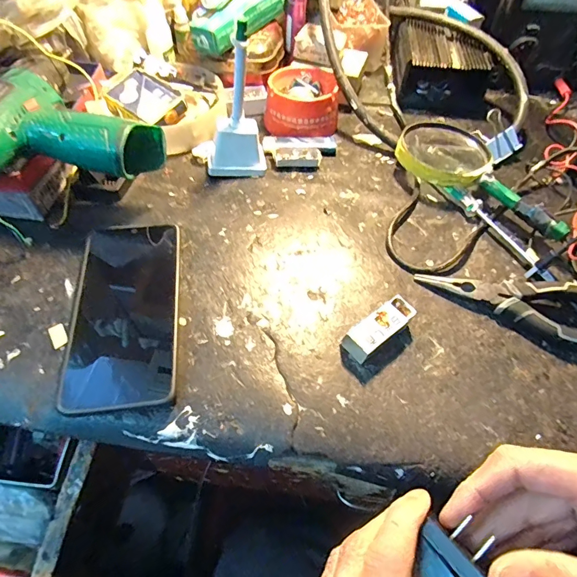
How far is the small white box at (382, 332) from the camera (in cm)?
31.1
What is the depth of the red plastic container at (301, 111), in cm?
47.1
